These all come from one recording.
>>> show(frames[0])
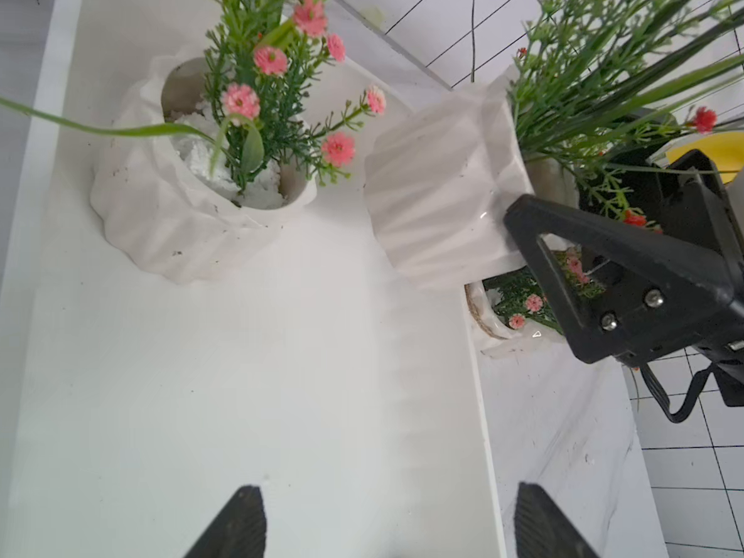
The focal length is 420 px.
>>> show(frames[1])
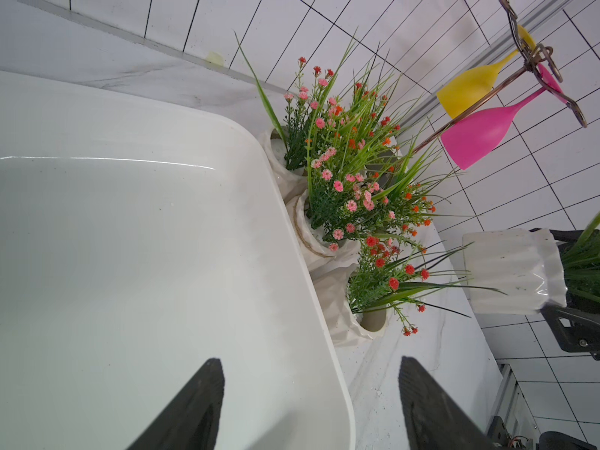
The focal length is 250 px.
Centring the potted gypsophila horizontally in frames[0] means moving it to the right.
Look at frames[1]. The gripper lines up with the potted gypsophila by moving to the right.
